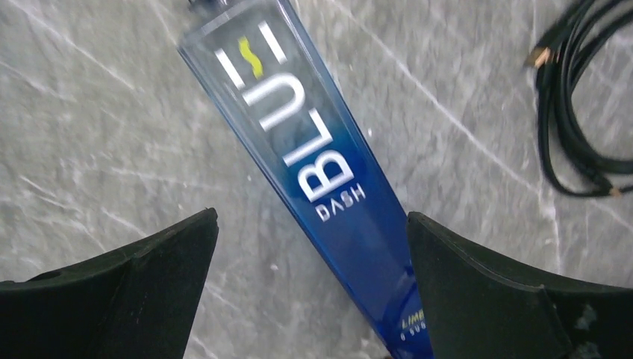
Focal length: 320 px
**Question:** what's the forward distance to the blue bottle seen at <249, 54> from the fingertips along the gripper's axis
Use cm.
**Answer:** Approximately 6.7 cm.

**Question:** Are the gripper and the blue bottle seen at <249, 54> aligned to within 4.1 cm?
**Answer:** nope

